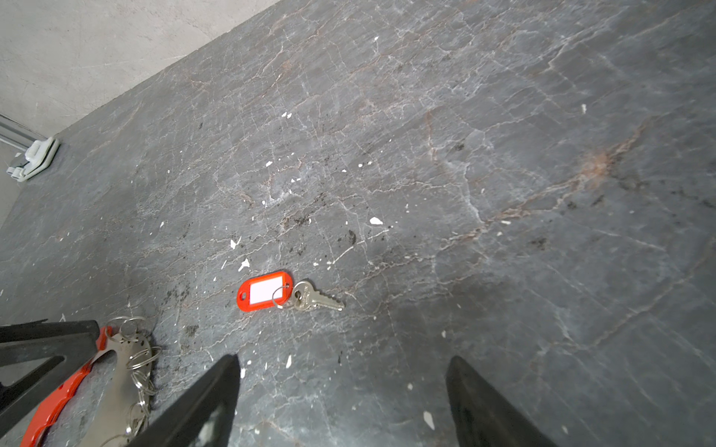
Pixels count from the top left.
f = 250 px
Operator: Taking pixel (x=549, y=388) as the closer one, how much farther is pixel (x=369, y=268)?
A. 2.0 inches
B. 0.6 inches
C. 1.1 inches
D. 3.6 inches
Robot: A
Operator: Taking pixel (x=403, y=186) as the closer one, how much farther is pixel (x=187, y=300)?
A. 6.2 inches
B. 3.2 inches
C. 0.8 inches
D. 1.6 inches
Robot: D
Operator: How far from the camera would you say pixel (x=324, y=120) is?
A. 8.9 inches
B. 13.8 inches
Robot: A
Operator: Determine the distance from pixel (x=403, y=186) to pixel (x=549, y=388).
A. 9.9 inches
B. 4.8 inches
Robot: B
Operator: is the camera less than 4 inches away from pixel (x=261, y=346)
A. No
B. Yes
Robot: A
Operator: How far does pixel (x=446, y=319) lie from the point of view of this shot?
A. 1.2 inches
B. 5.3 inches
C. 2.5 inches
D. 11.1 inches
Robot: B
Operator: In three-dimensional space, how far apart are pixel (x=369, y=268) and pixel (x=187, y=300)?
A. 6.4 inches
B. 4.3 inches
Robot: A
